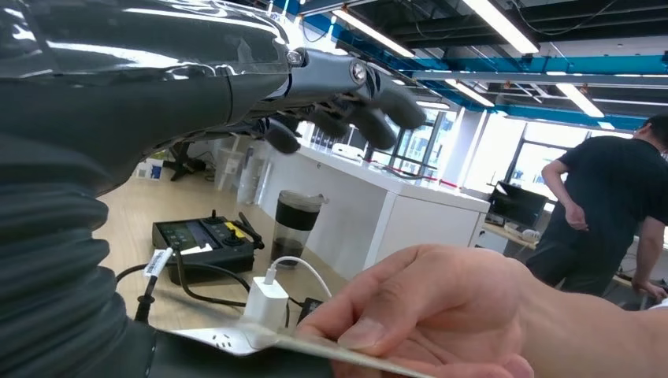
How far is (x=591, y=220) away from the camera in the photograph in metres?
1.777
